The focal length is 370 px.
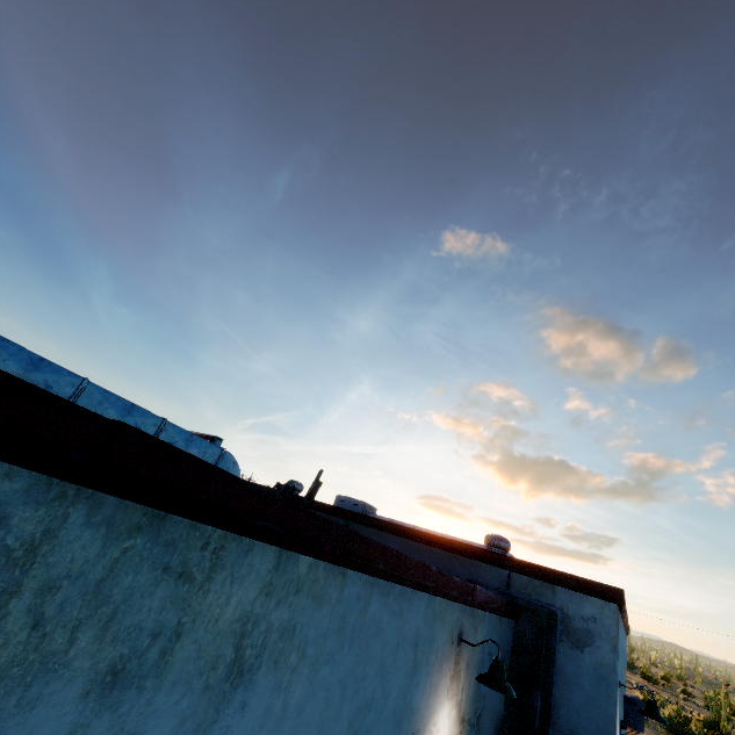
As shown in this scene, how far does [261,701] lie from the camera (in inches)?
87.7

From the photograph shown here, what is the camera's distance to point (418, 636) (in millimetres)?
3856

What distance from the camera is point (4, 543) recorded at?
4.33 feet

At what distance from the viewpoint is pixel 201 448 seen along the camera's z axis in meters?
5.16

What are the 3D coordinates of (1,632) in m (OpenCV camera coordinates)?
(-1.30, 0.95, 1.31)

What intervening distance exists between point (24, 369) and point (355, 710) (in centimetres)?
433

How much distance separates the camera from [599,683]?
237 inches

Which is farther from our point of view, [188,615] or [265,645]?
[265,645]

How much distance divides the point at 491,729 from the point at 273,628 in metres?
6.03

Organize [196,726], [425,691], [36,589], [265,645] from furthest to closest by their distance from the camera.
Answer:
1. [425,691]
2. [265,645]
3. [196,726]
4. [36,589]

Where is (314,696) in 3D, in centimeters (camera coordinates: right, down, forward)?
(-38, 232, 259)

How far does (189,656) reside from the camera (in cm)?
187

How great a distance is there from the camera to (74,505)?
1486 millimetres

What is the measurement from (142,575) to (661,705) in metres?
57.1

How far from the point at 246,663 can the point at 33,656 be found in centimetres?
114

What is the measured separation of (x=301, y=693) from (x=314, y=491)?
8617 mm

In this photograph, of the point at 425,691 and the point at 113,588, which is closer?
the point at 113,588

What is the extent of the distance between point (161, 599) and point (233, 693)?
0.83m

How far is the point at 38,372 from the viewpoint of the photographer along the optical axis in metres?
3.76

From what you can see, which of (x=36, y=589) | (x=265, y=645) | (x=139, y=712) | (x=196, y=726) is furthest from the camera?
(x=265, y=645)

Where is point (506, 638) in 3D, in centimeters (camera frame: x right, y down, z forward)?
(247, 483, 655)

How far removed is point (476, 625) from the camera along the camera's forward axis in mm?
5284
